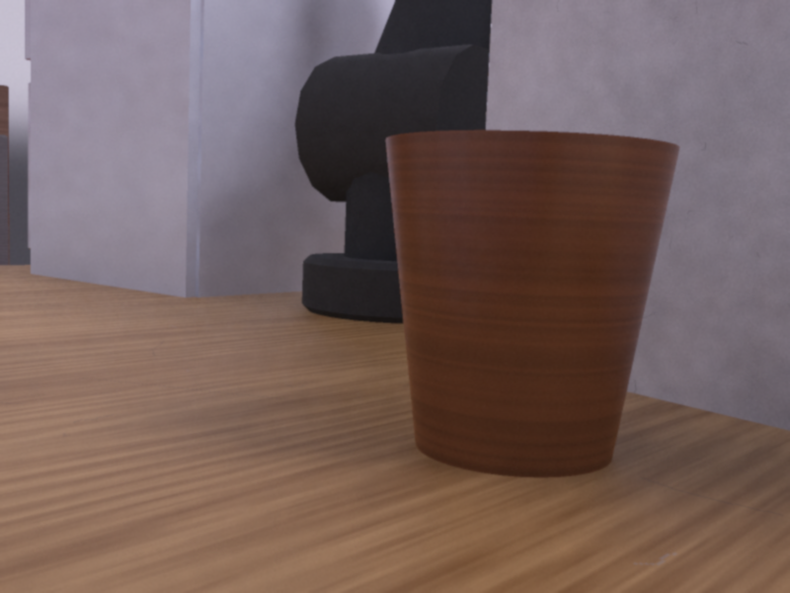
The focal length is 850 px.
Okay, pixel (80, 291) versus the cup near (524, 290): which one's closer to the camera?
the cup near (524, 290)
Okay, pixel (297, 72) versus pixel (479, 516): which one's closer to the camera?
pixel (479, 516)
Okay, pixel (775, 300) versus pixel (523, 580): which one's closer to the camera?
pixel (523, 580)
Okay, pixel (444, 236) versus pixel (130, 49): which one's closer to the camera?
pixel (444, 236)
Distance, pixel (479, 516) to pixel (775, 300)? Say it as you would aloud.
fifteen centimetres
